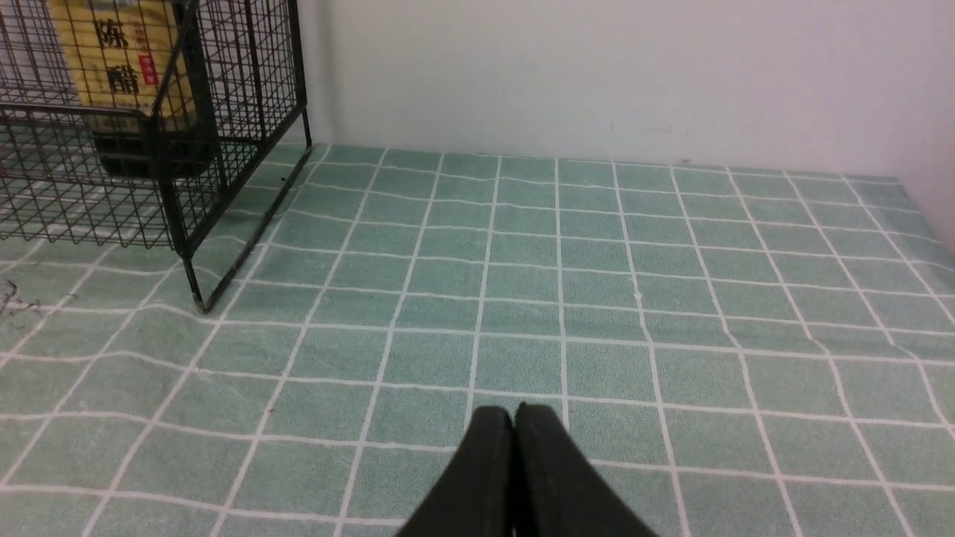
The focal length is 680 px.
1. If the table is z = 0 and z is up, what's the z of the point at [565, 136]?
Approx. 0.021 m.
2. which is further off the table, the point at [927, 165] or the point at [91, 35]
The point at [91, 35].
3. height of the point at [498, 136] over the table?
Approx. 0.017 m.
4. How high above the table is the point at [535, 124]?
Approx. 0.029 m.
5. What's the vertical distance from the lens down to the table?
Approx. 0.242 m.
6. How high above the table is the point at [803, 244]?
Approx. 0.000 m.
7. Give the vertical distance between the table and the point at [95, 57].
Approx. 0.117 m.
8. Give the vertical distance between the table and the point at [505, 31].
Approx. 0.103 m.
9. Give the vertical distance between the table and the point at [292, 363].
Approx. 0.000 m.
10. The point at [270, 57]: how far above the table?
Approx. 0.082 m.
